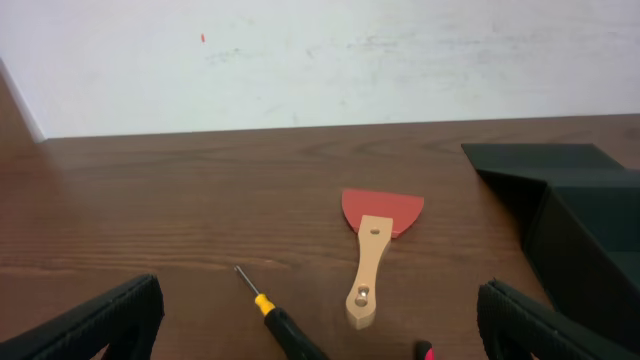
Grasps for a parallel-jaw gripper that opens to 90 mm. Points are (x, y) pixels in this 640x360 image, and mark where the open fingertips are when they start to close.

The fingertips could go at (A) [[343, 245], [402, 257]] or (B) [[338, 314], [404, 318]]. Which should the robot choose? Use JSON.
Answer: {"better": "A", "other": "off_balance"}

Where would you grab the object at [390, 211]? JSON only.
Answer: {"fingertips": [[346, 246], [399, 255]]}

